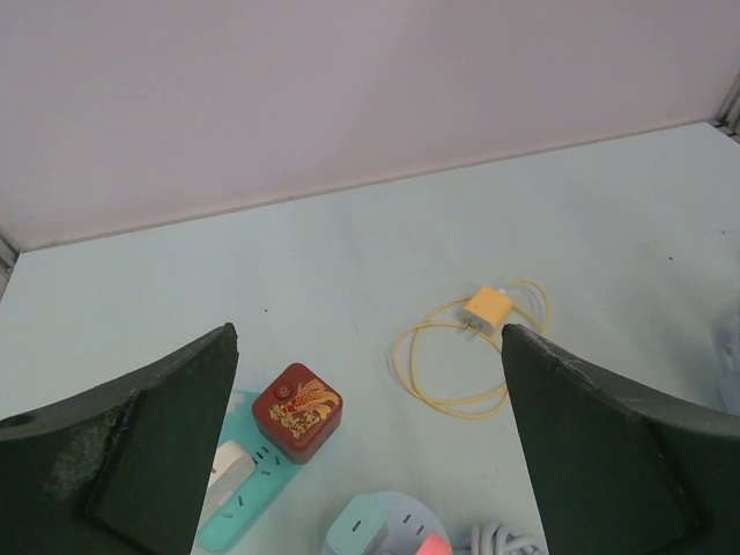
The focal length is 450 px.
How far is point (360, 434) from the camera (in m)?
0.43
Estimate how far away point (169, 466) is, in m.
0.10
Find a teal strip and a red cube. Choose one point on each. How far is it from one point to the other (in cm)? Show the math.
Teal strip: at (249, 494), depth ≈ 36.8 cm
Red cube: at (297, 412), depth ≈ 35.3 cm
Gap across the image ≈ 8.4 cm
Depth gap = 36.8 - 35.3 = 1.5 cm
Straight-line distance = sqrt(gap across the image^2 + depth gap^2) = sqrt(8.4^2 + 1.5^2) = 8.5 cm
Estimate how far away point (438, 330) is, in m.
0.51
